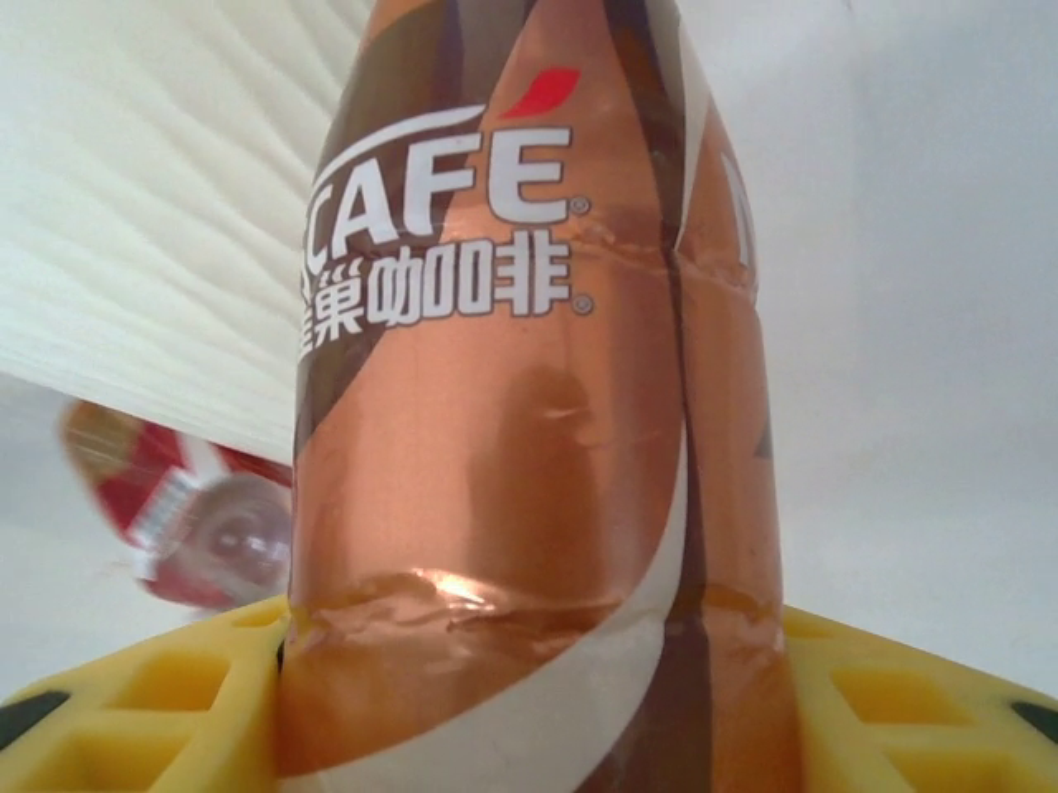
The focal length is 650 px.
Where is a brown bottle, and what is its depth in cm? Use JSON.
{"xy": [538, 593], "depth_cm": 5.6}
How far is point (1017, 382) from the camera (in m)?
0.212
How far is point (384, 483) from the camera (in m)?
0.062
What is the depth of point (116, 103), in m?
0.134
